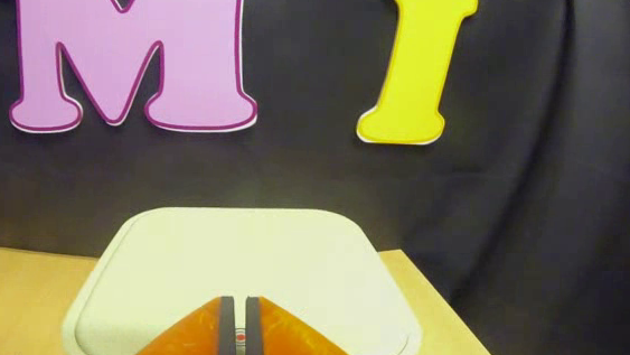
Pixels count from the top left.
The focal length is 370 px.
Question: Find the real distance, not the image one, between pixel 229,175 and pixel 350,33. I need it in m.
Answer: 0.284

Question: Find the real distance, not the image one, between pixel 24,349 and pixel 316,353. I need it in m.
Answer: 0.526

Question: Find the real distance, not the image one, between pixel 411,81 and pixel 534,86. I need it in m.
Answer: 0.299

Question: What's the difference between how far pixel 534,86 is and how far pixel 316,353 is from the camera (m)?
Answer: 0.474

